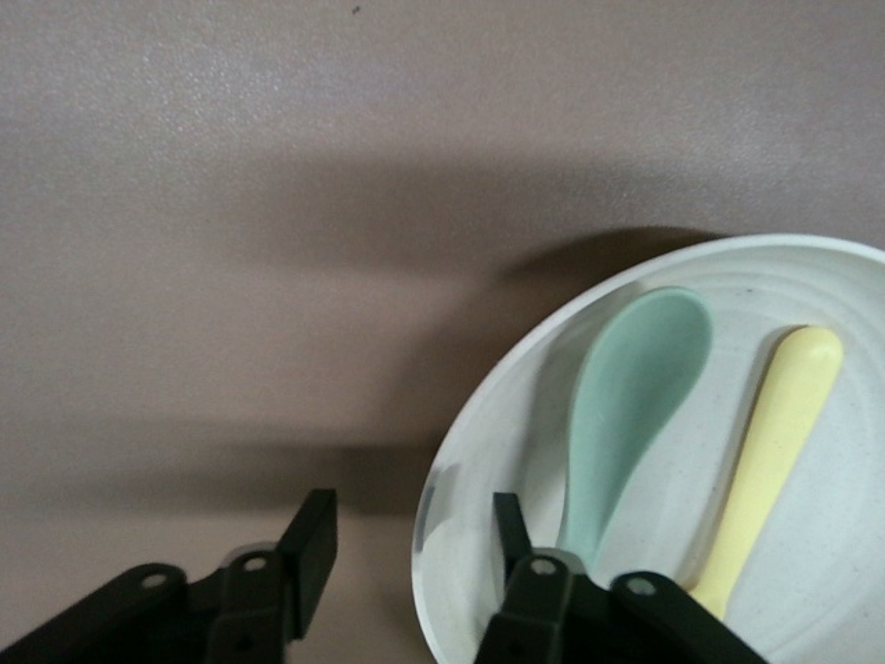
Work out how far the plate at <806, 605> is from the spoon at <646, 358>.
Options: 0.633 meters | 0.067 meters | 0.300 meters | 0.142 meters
0.142 meters

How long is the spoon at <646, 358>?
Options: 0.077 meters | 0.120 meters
0.077 meters

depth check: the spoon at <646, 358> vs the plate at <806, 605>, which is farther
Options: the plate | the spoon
the plate

